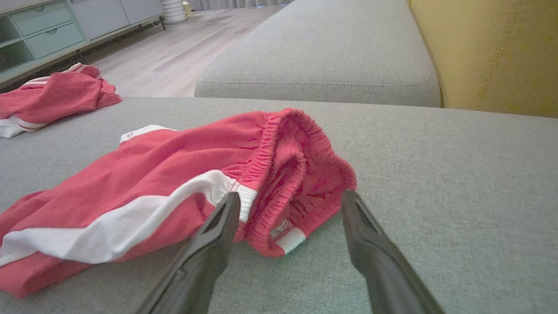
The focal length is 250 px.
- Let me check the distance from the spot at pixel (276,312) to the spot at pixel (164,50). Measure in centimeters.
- 252.7 centimeters.
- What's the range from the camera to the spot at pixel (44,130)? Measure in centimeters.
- 40.7 centimeters.
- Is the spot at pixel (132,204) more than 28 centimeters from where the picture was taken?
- No.
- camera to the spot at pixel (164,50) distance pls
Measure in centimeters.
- 224.8 centimeters.
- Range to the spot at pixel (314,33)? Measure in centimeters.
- 67.7 centimeters.
